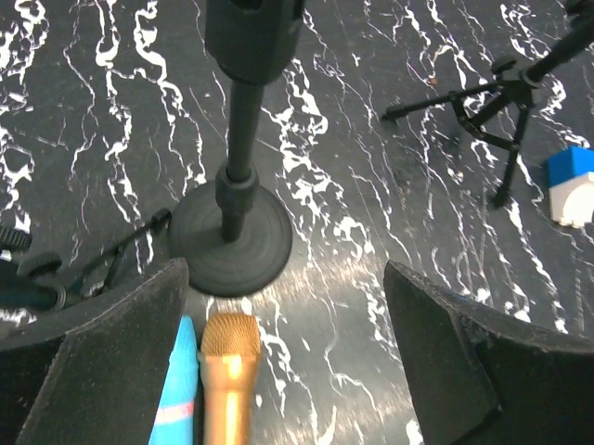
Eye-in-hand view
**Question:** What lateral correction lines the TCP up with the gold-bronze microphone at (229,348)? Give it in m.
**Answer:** 0.042 metres to the left

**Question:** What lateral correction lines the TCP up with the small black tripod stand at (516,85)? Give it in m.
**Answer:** 0.199 metres to the right

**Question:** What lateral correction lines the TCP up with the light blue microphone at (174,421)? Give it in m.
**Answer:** 0.079 metres to the left

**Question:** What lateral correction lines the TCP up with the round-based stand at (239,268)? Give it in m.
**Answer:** 0.041 metres to the left

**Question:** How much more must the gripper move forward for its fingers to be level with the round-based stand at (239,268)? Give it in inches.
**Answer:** About 3.5 inches

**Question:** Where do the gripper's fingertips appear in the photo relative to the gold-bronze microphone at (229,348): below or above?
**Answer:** Above

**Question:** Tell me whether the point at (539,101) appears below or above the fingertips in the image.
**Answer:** Above

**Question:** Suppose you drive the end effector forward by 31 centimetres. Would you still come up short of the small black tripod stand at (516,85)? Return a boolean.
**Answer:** False

